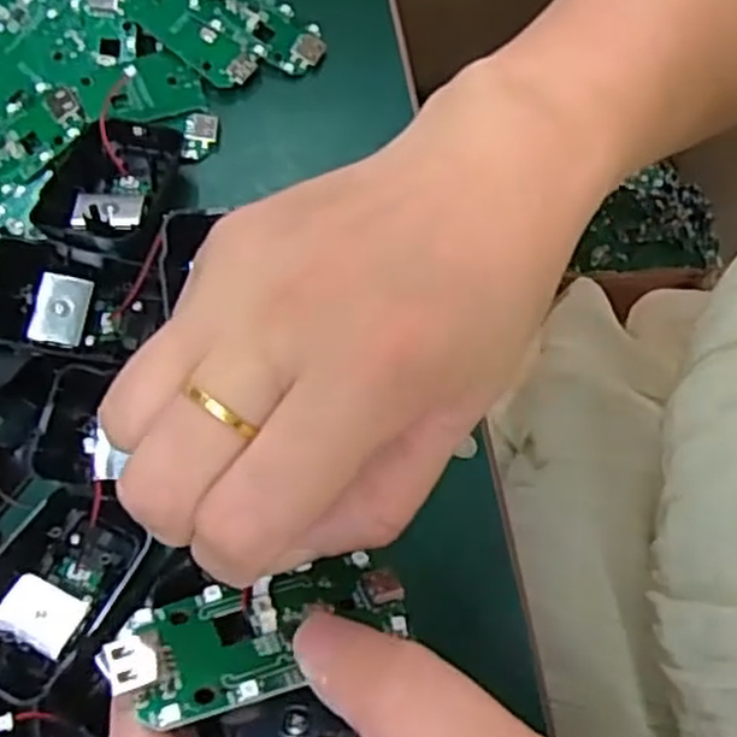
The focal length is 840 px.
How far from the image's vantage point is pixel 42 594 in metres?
0.301

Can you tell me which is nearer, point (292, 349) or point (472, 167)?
point (292, 349)

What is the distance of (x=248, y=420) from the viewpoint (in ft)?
0.530

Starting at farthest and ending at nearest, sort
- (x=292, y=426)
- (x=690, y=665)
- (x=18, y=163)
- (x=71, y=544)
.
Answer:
(x=18, y=163)
(x=71, y=544)
(x=690, y=665)
(x=292, y=426)

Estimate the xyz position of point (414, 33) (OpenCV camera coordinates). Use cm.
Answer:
(4.6, -33.4, 82.7)

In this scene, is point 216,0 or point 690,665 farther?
point 216,0

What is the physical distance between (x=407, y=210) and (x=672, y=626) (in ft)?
0.415

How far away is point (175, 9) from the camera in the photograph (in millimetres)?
381

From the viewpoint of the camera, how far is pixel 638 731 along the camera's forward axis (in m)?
0.295

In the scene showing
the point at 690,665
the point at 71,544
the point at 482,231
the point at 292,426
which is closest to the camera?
the point at 292,426

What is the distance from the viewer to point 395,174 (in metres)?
0.192

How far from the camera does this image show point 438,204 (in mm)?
182

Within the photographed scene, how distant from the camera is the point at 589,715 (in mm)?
313

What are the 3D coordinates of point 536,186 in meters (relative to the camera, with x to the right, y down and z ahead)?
(0.038, -0.042, 0.190)

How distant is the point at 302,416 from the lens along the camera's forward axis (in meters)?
0.157

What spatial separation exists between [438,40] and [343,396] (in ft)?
2.514

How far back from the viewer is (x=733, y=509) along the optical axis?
0.637ft

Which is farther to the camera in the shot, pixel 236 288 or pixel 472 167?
pixel 472 167

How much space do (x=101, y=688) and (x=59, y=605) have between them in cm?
4.0

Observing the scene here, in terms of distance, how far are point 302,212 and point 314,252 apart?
18 millimetres

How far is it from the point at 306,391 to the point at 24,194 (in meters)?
0.260

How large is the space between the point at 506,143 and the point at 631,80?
48 millimetres

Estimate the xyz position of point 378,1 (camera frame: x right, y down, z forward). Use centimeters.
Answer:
(0.5, -17.8, 40.3)
